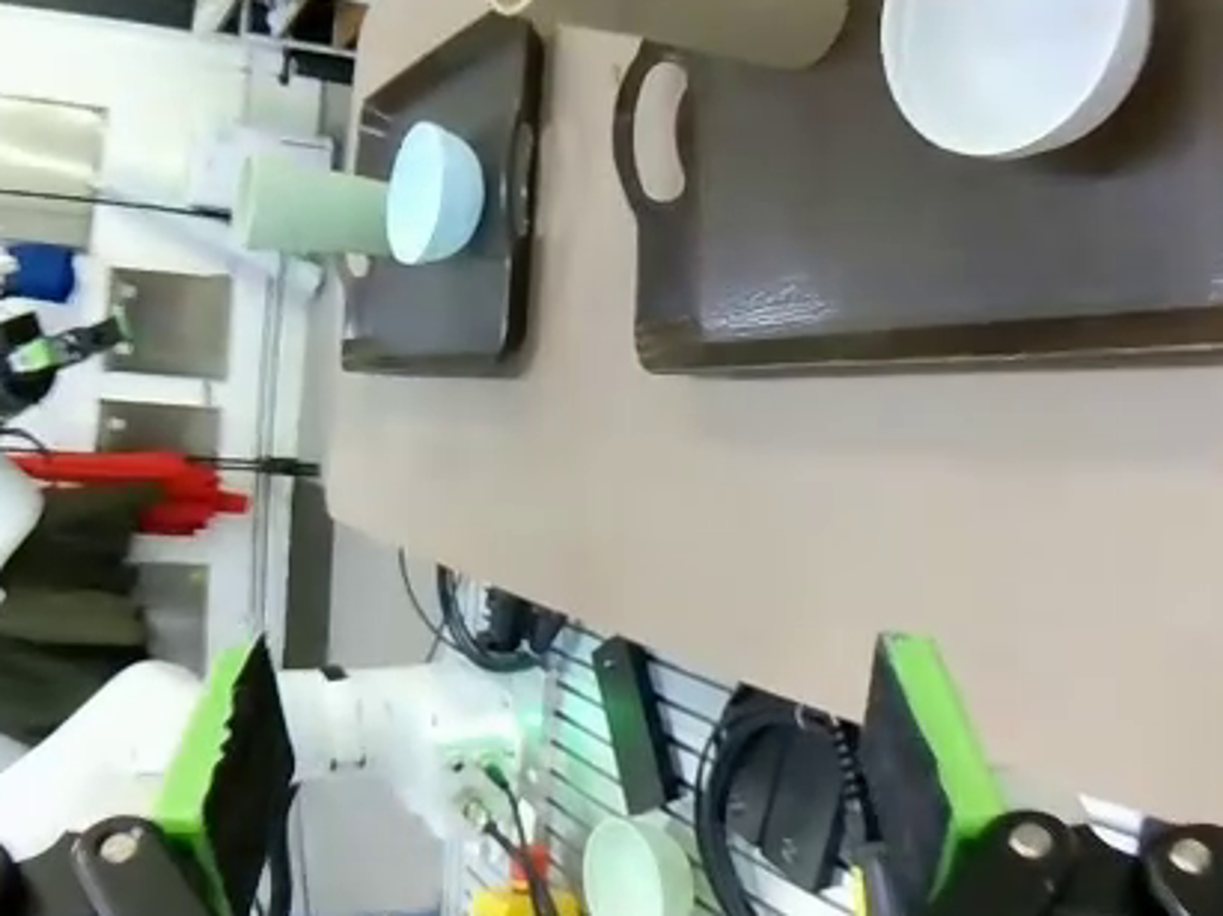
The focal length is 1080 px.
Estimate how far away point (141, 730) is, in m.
0.90
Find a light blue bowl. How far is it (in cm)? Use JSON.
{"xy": [435, 197], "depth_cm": 81.2}
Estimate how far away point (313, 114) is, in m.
4.40
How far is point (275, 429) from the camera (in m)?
4.40
